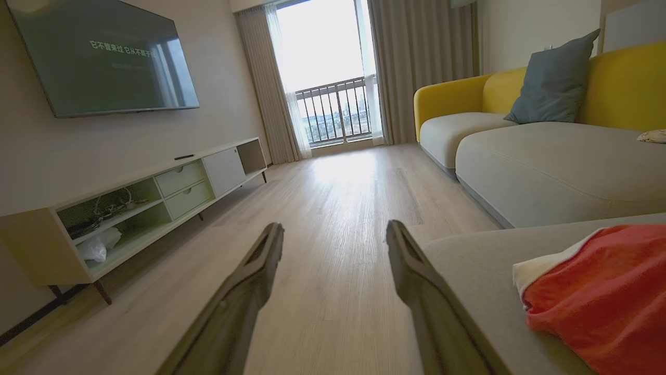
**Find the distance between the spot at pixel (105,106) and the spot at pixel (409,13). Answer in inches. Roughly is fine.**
About 120 in

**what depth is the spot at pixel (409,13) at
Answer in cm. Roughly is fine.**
About 290 cm

